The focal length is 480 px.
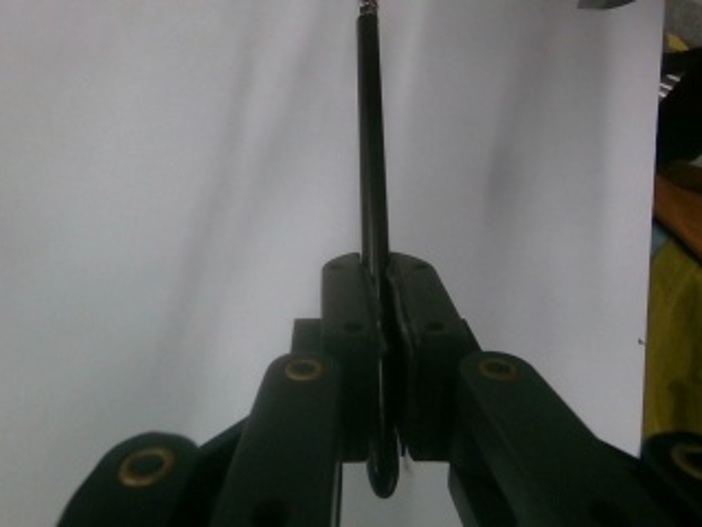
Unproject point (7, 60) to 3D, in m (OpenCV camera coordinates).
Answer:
(-0.126, -0.075, 0.168)

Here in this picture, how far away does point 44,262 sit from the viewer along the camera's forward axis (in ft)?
0.488

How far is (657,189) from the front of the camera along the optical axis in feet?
1.027

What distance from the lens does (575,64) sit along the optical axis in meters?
0.233

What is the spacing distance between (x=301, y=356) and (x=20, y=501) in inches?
4.39

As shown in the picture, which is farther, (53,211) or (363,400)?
(53,211)

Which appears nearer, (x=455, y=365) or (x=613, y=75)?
(x=455, y=365)

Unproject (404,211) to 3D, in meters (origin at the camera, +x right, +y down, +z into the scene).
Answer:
(0.021, -0.020, 0.186)

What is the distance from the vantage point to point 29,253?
14.8 centimetres

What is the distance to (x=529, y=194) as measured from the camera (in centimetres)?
20.2

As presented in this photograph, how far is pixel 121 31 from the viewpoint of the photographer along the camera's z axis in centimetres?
18.3

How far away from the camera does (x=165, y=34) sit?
187 millimetres

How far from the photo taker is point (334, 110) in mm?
194

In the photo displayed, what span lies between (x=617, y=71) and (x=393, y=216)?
0.148 m

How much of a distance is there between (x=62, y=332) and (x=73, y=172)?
0.056 metres

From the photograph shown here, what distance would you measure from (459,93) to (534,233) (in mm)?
70

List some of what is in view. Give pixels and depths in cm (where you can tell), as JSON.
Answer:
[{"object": "bare worktop", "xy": [84, 220], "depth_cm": 15.6}, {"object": "brush handle", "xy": [369, 143]}]

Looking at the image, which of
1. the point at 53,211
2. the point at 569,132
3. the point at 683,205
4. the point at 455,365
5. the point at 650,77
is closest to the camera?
the point at 455,365
